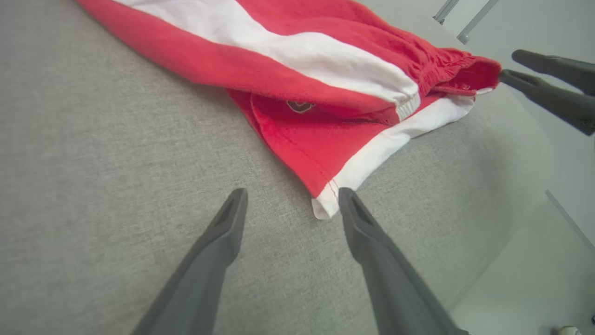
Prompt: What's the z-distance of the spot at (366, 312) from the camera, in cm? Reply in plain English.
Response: Relative to the camera, the spot at (366, 312) sits at a depth of 13.3cm.

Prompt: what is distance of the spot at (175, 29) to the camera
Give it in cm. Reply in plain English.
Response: Relative to the camera, the spot at (175, 29) sits at a depth of 13.5cm.

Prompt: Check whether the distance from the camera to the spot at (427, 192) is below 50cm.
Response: Yes

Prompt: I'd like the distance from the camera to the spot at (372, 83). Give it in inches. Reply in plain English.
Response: Along the camera's viewing axis, the spot at (372, 83) is 6.0in out.

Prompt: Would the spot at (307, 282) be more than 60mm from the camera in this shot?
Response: Yes

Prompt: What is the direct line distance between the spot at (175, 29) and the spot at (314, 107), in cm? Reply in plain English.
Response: The estimated distance from the spot at (314, 107) to the spot at (175, 29) is 9.9cm.

